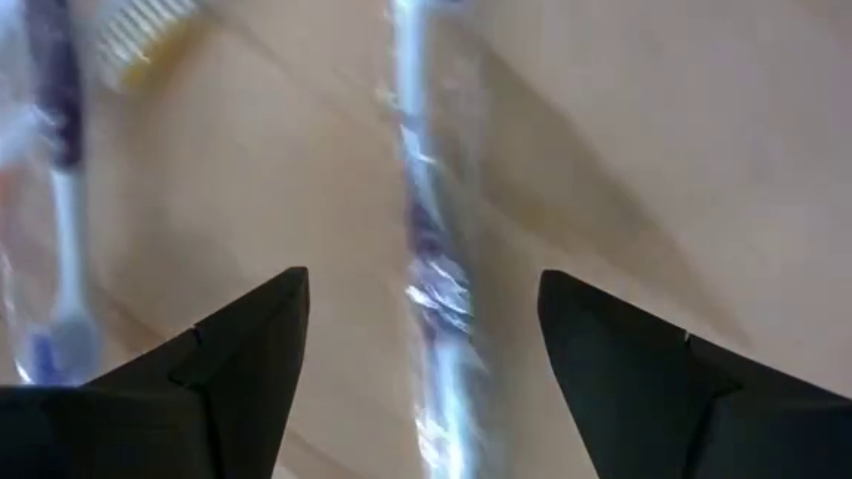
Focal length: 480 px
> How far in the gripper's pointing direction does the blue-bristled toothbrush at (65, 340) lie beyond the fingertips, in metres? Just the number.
0.017
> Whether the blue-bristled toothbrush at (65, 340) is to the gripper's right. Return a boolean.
false
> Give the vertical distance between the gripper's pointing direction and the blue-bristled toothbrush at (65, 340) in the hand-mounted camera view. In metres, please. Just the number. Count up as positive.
-0.023
